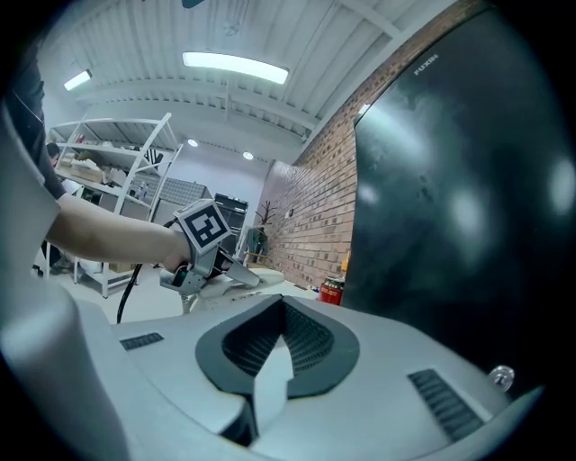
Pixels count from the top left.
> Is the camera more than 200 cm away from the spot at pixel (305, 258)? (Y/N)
N
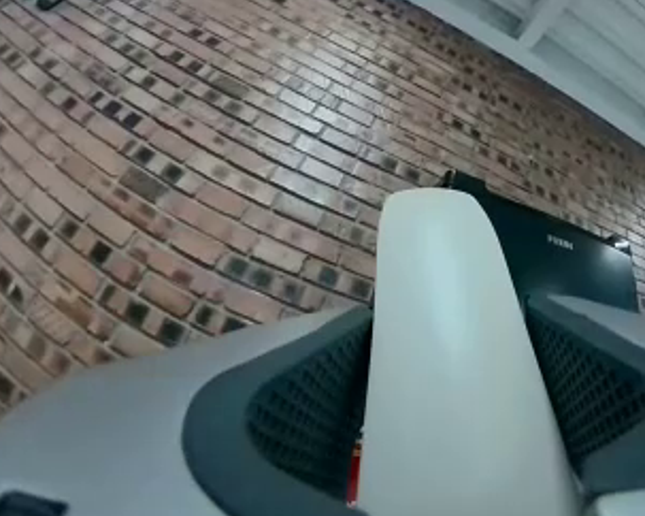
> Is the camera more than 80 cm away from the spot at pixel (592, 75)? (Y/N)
Y
